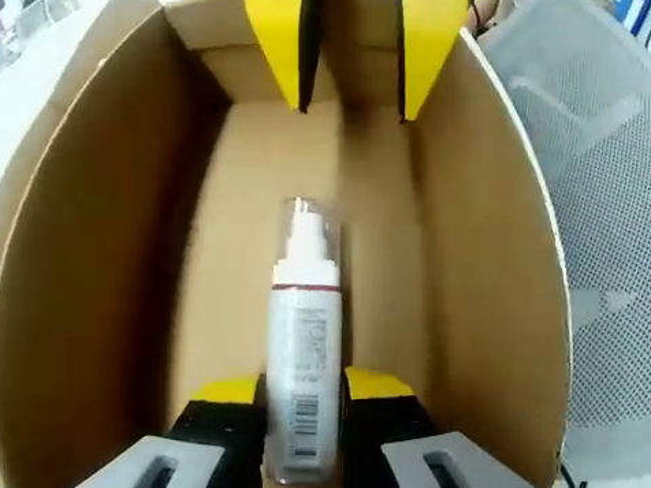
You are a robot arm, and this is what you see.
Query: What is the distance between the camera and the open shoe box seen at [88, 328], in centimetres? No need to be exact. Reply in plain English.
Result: The camera is separated from the open shoe box seen at [88, 328] by 8 centimetres.
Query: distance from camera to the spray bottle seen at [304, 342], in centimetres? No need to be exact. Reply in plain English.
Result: In this image, the depth of the spray bottle seen at [304, 342] is roughly 10 centimetres.
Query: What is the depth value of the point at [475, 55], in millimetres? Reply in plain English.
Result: The point at [475, 55] is at a depth of 79 millimetres.
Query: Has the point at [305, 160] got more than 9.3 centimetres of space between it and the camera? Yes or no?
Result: Yes.
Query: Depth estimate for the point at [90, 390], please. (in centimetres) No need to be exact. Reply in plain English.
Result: The range from the camera to the point at [90, 390] is 8 centimetres.
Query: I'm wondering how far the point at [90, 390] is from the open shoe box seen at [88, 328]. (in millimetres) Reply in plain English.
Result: The straight-line distance between the open shoe box seen at [88, 328] and the point at [90, 390] is 27 millimetres.
